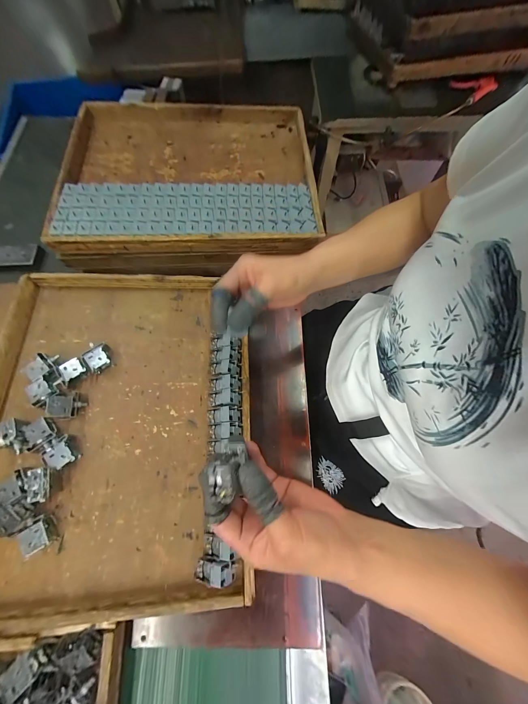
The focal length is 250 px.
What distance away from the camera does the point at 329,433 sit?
48.6 centimetres

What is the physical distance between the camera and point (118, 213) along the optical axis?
445mm

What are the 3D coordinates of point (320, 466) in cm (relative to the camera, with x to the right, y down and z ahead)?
(9.9, 20.2, 44.4)

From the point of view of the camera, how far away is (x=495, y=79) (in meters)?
0.68

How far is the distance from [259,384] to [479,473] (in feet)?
1.24

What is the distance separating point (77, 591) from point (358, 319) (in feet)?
1.78

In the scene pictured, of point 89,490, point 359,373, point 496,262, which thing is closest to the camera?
point 496,262

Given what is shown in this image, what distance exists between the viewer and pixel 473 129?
24.6 cm

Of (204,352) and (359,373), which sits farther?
(204,352)

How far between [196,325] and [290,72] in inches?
37.81

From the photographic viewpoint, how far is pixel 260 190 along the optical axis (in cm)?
49.5

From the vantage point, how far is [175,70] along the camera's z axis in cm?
69.1

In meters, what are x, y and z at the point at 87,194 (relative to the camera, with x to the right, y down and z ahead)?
(-0.318, -0.284, 0.455)

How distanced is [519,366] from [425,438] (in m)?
0.09

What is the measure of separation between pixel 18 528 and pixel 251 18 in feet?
4.80

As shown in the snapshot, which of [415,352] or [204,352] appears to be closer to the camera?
[415,352]

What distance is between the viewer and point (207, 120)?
0.58 metres

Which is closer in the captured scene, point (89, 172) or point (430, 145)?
point (89, 172)

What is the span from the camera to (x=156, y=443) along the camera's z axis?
15.81 inches

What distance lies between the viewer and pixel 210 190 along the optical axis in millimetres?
484

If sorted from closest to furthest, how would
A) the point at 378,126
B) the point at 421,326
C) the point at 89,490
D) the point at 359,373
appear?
the point at 421,326
the point at 359,373
the point at 89,490
the point at 378,126

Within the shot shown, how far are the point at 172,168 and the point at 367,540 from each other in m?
0.68

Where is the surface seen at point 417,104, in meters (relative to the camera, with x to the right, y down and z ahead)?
(0.407, -0.656, 0.671)
